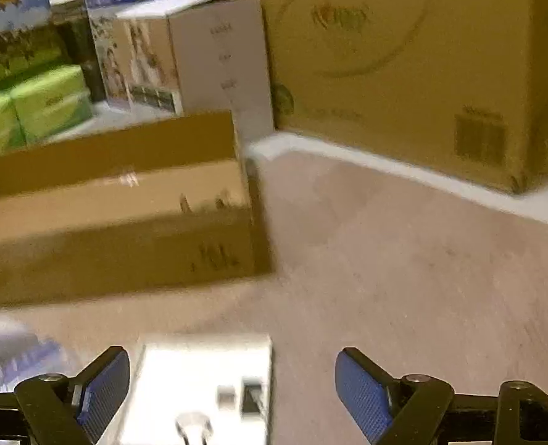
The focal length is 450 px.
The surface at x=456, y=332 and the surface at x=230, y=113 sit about 32.6 centimeters from each other.
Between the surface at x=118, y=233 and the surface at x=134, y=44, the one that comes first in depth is the surface at x=118, y=233.
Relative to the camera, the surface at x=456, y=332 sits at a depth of 28.4 centimeters.
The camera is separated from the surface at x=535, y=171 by 44.8 centimeters.
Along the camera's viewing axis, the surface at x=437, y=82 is 41.7 centimeters out.
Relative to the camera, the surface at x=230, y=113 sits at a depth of 49.0 centimeters.
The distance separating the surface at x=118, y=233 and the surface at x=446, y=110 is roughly 32.5 centimeters.
